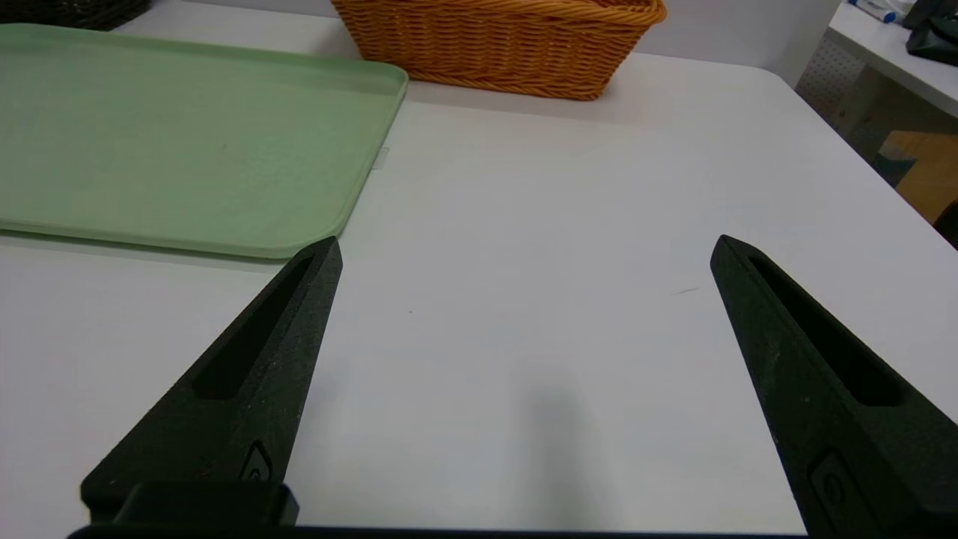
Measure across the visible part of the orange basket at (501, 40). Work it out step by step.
Physical size ≈ 24.0 cm
Opposite edges: (358, 50), (632, 50)
Apparent size = 632 − 358 = 274 px
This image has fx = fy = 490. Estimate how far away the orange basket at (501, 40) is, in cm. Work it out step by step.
Distance = focal length × physical size / apparent size = 490 × 24.0 / 274 = 42.9 cm
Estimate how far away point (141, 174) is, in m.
0.306
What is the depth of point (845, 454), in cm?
7.1
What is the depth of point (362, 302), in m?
0.246
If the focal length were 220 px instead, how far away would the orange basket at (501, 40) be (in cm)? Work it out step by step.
Distance = focal length × physical size / apparent size = 220 × 24.0 / 274 = 19.3 cm
